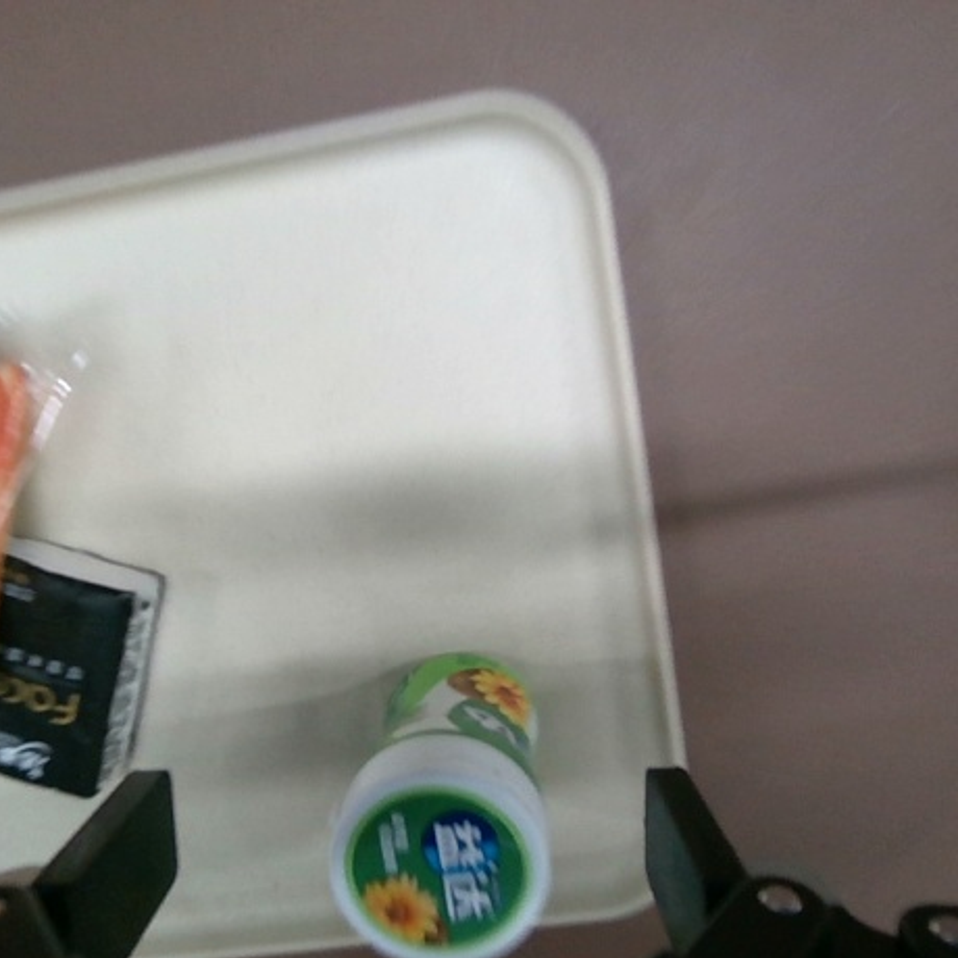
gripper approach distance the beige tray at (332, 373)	115 millimeters.
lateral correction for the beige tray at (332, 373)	Left.
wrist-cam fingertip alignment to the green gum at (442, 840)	Right: 4 millimeters, down: 30 millimeters.
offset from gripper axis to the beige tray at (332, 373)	Left: 34 millimeters, up: 80 millimeters.
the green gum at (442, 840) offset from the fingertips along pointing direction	29 millimeters.
